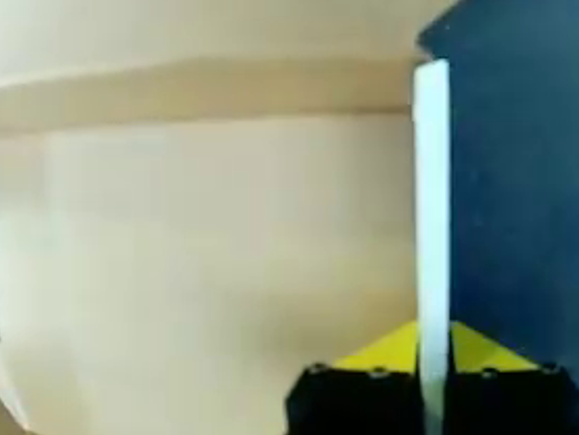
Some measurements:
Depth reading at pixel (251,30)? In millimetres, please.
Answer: Approximately 130 millimetres
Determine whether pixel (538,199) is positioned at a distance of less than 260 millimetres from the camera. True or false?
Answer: True
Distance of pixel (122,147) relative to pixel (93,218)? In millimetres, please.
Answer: Approximately 28 millimetres
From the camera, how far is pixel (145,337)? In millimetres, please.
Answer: Approximately 147 millimetres
